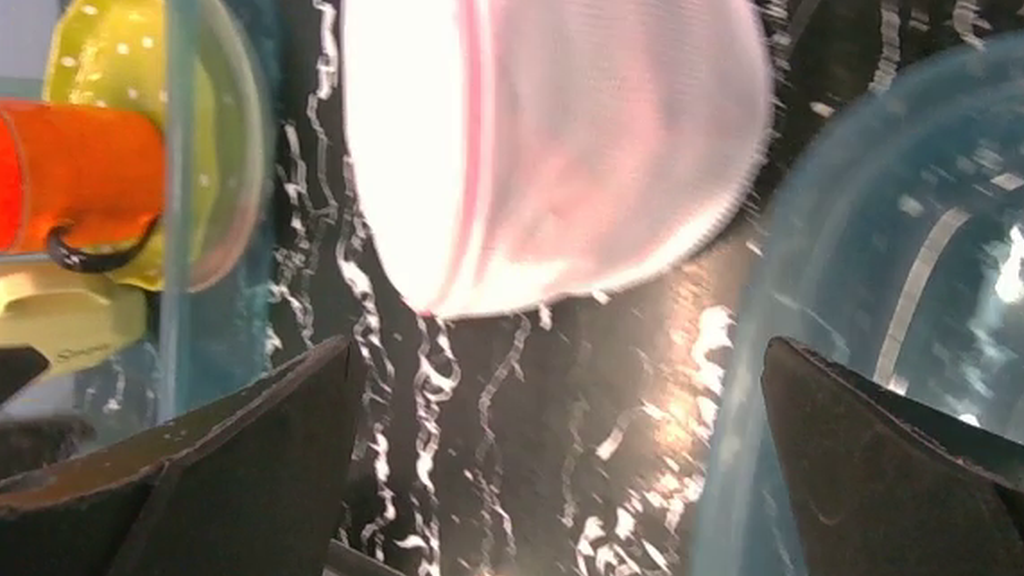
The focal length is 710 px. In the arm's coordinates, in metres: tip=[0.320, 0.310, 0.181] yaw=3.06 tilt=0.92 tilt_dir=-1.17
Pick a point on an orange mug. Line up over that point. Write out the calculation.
Orange mug: at (76, 173)
Going straight down, the gripper lands at: (767, 278)
Gap right in the picture: about -0.357 m
Gap up in the picture: about 0.050 m
Picture right, in the arm's axes = (cos(yaw), sin(yaw)) = (cos(3.06), sin(3.06)) = (-0.997, 0.082)
Picture up, in the arm's axes = (-sin(yaw), cos(yaw)) = (-0.082, -0.997)
Move = gap right * picture right + gap up * picture up = -0.357 * (-0.997, 0.082) + 0.050 * (-0.082, -0.997) = (0.352, -0.079) m
New position = tip + move = (0.320, 0.310) + (0.352, -0.079) = (0.672, 0.231) m
Length of the move = sqrt(0.352^2 + (-0.079)^2) = 0.361 m
Lined up to begin with (within 0.02 m)? 0.361 >= 0.02, so no
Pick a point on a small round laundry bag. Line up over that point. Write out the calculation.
Small round laundry bag: at (556, 67)
Going straight down, the gripper lands at: (767, 278)
Gap right in the picture: about -0.028 m
Gap up in the picture: about 0.069 m
Picture right, in the arm's axes = (cos(yaw), sin(yaw)) = (cos(3.06), sin(3.06)) = (-0.997, 0.082)
Picture up, in the arm's axes = (-sin(yaw), cos(yaw)) = (-0.082, -0.997)
Move = gap right * picture right + gap up * picture up = -0.028 * (-0.997, 0.082) + 0.069 * (-0.082, -0.997) = (0.022, -0.071) m
New position = tip + move = (0.320, 0.310) + (0.022, -0.071) = (0.342, 0.239) m
Length of the move = sqrt(0.022^2 + (-0.071)^2) = 0.074 m
Lined up to begin with (within 0.02 m)? 0.074 >= 0.02, so no
